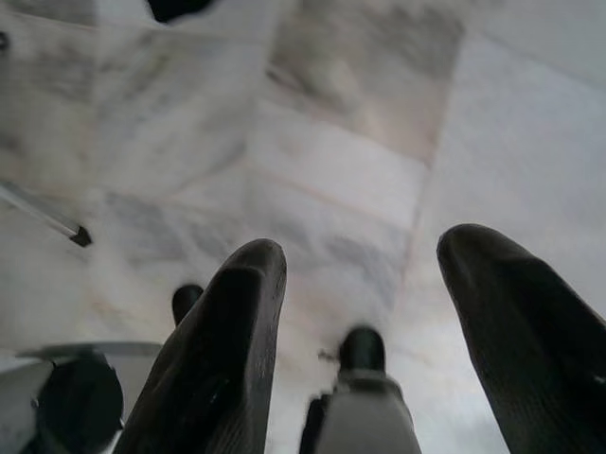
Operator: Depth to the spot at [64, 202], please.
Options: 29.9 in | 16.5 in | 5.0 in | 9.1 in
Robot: 29.9 in
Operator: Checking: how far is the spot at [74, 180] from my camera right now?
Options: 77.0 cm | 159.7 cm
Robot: 77.0 cm
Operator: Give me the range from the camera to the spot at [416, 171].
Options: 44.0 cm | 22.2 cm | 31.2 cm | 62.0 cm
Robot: 62.0 cm
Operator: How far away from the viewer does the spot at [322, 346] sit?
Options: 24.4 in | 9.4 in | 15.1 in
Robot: 24.4 in
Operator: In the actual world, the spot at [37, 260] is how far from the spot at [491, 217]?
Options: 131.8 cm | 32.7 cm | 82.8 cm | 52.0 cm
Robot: 82.8 cm
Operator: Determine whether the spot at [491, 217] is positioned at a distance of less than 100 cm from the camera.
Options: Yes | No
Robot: Yes
